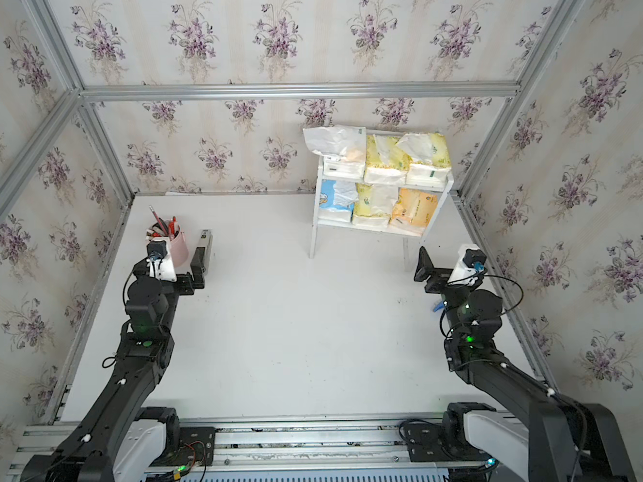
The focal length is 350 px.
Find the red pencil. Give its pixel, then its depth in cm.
(160, 220), 99.2 cm
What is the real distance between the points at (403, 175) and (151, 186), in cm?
86.3
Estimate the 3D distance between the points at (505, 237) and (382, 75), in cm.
61.6
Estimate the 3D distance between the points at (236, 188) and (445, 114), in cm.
70.6
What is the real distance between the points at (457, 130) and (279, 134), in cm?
55.3
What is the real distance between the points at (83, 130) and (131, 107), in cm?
15.2
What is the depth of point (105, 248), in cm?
111.9
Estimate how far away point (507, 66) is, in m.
0.945
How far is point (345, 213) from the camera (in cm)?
90.9
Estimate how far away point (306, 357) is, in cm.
86.9
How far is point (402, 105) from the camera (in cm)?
103.8
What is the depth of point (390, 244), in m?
1.093
